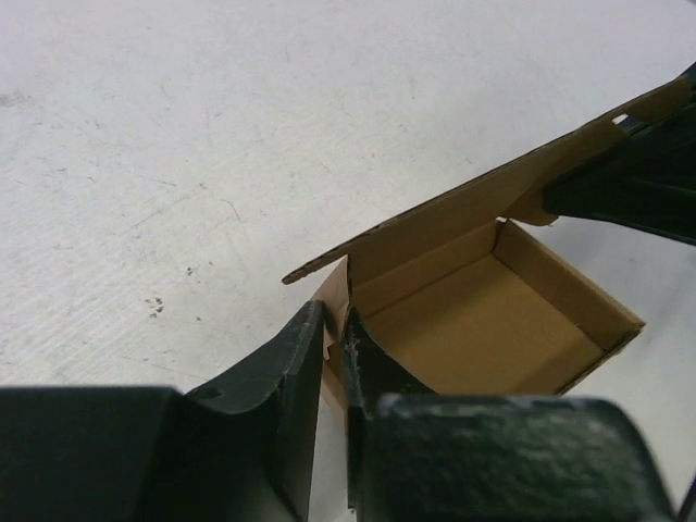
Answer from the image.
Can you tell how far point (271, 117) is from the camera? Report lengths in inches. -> That's 11.6 inches.
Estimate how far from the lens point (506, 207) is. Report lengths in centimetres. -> It's roughly 19.7 centimetres from the lens.
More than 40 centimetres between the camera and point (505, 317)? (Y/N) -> N
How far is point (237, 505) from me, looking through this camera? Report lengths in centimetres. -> About 5.7 centimetres from the camera.
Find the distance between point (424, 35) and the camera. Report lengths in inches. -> Depth: 14.3 inches.
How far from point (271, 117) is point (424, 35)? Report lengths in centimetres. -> 16.8 centimetres or so.
